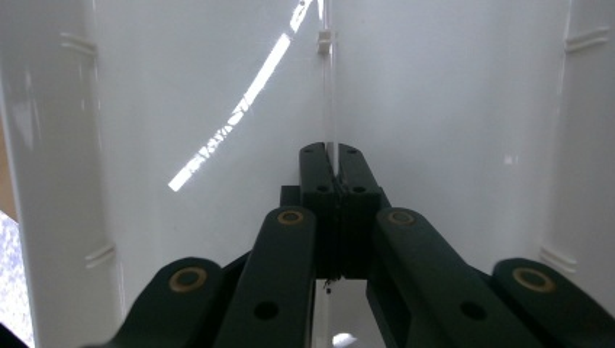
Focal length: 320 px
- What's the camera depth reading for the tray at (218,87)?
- 5.8 inches
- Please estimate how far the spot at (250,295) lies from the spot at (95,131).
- 5.6 inches
